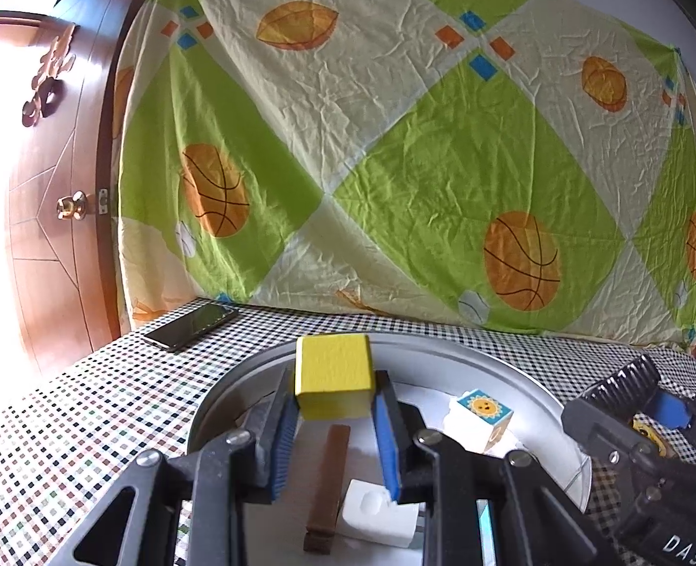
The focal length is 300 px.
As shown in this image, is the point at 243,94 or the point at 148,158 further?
the point at 148,158

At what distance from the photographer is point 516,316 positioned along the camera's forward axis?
45.7 centimetres

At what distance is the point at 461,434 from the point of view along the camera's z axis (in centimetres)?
18.3

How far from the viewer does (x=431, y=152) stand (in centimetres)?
39.9

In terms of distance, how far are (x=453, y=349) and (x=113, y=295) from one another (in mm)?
669

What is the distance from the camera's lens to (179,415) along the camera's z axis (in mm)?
231

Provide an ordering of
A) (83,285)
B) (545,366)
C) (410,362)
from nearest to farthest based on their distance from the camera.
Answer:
(410,362) < (545,366) < (83,285)

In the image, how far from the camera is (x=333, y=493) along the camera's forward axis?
14.9cm

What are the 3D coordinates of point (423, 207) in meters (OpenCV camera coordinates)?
(0.111, -0.111, 0.424)

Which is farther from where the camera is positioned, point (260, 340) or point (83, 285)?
point (83, 285)

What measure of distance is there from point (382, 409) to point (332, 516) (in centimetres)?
9.9

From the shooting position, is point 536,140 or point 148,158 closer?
point 536,140

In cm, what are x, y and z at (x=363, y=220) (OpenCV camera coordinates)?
(2.4, -9.5, 45.4)

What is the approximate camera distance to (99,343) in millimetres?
541

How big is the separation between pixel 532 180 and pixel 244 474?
1.616 ft

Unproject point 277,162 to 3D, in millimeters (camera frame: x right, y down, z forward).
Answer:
(-110, -192, 445)

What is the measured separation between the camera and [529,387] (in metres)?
0.216

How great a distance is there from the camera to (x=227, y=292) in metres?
0.498

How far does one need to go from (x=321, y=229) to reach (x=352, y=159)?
121 mm

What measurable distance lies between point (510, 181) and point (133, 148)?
0.655 meters

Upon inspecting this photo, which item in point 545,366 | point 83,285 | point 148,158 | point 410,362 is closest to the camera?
point 410,362

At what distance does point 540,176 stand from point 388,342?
0.355 m

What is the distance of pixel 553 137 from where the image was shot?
14.15 inches
